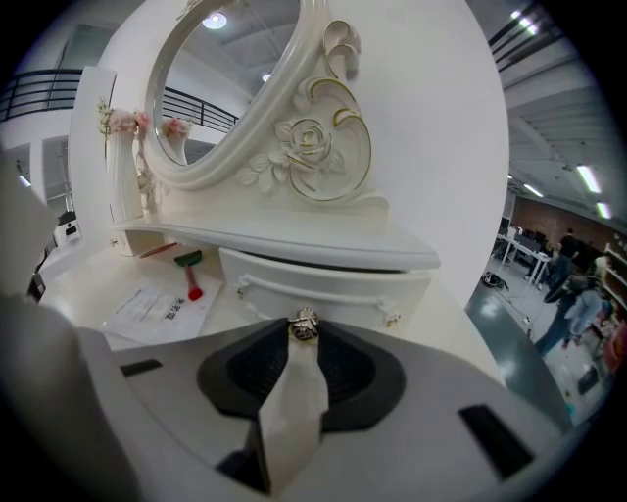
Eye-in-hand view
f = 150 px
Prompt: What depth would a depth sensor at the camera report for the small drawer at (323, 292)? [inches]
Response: 4.2

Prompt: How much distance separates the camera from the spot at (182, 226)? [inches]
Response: 5.6

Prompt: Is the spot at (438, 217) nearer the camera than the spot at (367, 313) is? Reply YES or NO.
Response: NO

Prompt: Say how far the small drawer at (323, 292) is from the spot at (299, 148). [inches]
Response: 7.0

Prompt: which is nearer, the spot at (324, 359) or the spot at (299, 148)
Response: spot at (324, 359)

